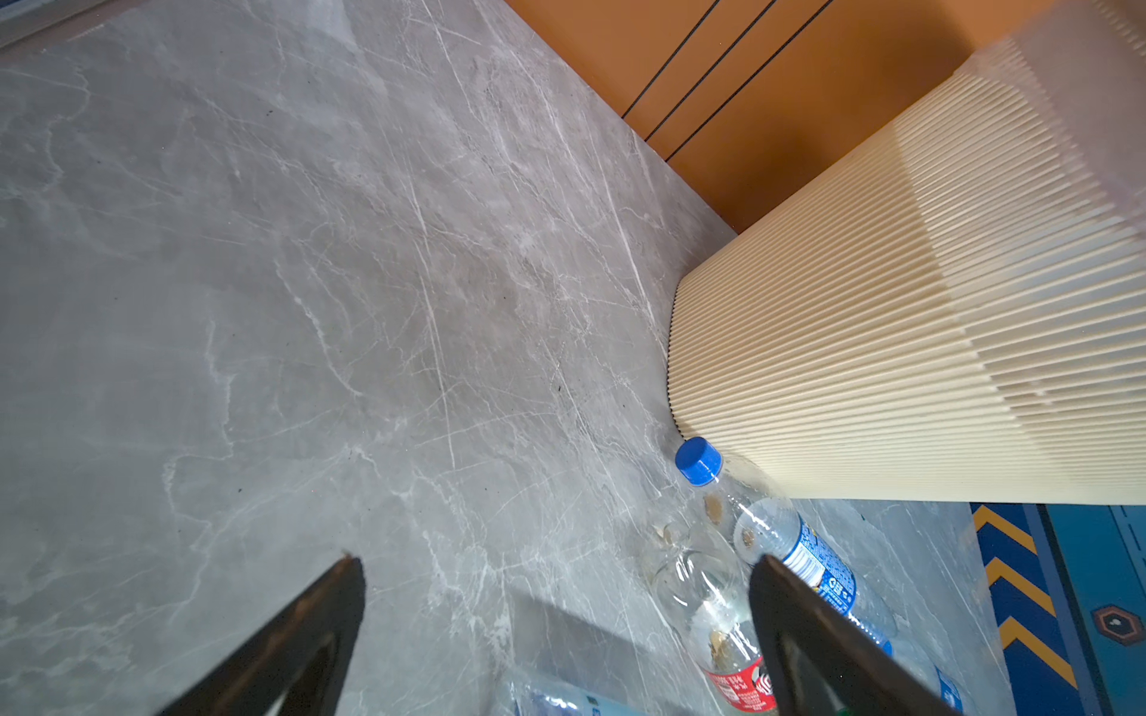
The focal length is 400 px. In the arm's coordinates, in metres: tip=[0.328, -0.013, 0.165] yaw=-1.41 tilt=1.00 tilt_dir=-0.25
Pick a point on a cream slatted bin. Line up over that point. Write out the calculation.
Cream slatted bin: at (909, 336)
Going straight down, the gripper lands at: (399, 561)
Offset right in the image ≈ 0.207 m
Offset up in the image ≈ 0.101 m
Image right, in the arm's axes = (cos(yaw), sin(yaw)) = (cos(-1.41), sin(-1.41)) = (0.160, -0.987)
Image up, in the arm's axes = (-sin(yaw), cos(yaw)) = (0.987, 0.160)
Move = offset right × image right + offset up × image up = 0.207 × (0.160, -0.987) + 0.101 × (0.987, 0.160) = (0.133, -0.188) m
Target = tip + move = (0.328, -0.013) + (0.133, -0.188) = (0.461, -0.201) m
Distance to move = √(0.133² + (-0.188)²) = 0.230 m
Already lined up (within 0.02 m)? 0.230 ≥ 0.02, so no
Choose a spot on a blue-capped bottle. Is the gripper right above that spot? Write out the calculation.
Blue-capped bottle: at (758, 520)
Going straight down, the gripper lands at: (399, 561)
Offset right in the image ≈ 0.240 m
Offset up in the image ≈ 0.021 m
Image right, in the arm's axes = (cos(yaw), sin(yaw)) = (cos(-1.41), sin(-1.41)) = (0.160, -0.987)
Image up, in the arm's axes = (-sin(yaw), cos(yaw)) = (0.987, 0.160)
Move = offset right × image right + offset up × image up = 0.240 × (0.160, -0.987) + 0.021 × (0.987, 0.160) = (0.059, -0.234) m
Target = tip + move = (0.328, -0.013) + (0.059, -0.234) = (0.387, -0.247) m
Distance to move = √(0.059² + (-0.234)²) = 0.241 m
Lined up (within 0.02 m)? 0.241 ≥ 0.02, so no
